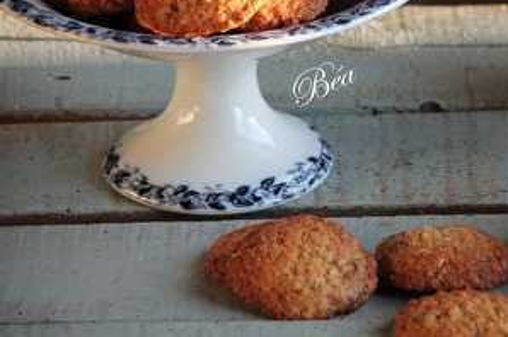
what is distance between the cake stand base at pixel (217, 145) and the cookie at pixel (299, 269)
0.16 meters
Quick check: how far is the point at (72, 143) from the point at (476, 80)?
0.22 meters
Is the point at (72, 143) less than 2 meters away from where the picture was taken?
yes
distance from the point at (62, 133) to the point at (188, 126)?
0.09 meters
